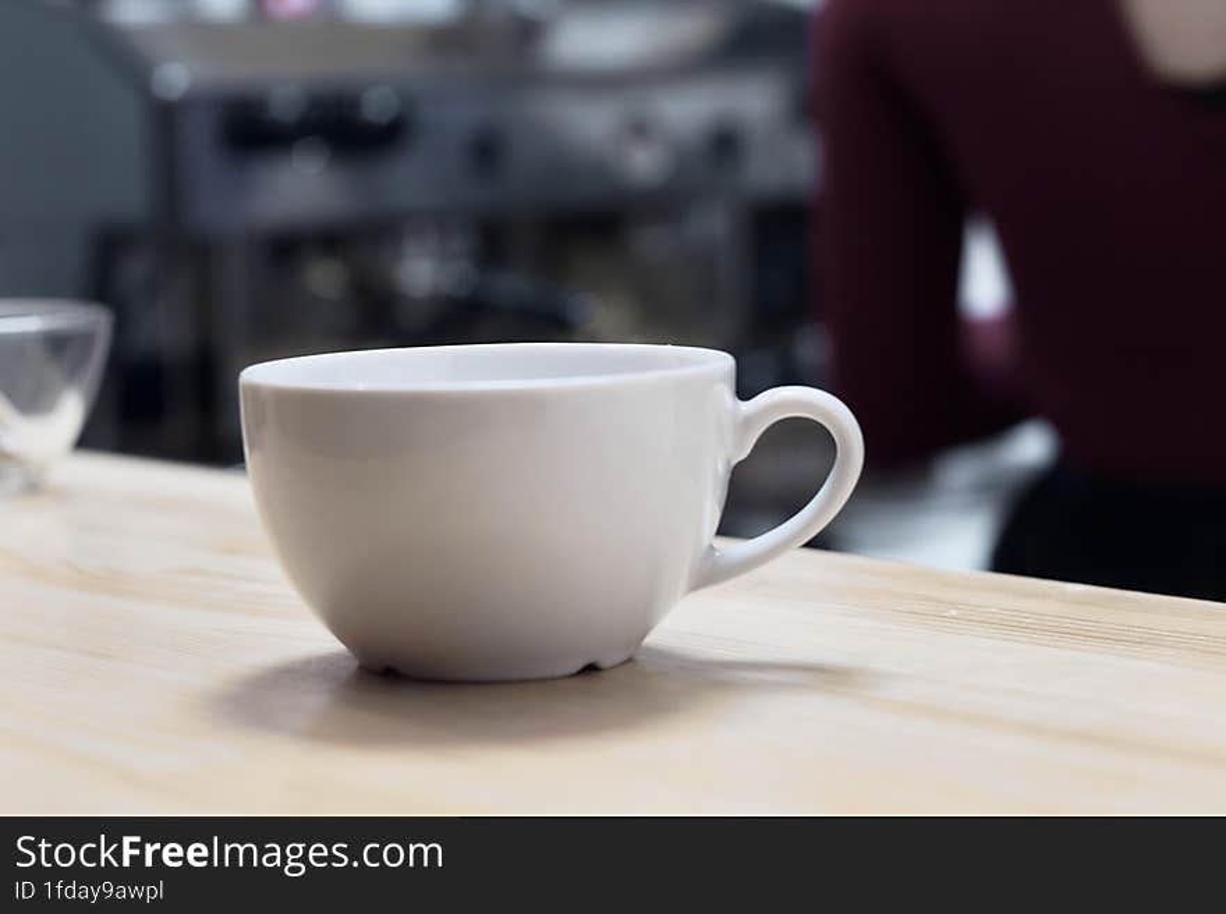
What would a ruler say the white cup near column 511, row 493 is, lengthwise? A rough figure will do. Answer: 0.12 m
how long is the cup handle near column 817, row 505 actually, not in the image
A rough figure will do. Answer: 0.04 m
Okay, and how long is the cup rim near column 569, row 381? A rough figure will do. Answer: 0.10 m
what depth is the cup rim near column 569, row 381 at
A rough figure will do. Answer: 0.53 m
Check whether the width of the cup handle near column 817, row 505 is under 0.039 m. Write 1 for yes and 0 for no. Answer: 1
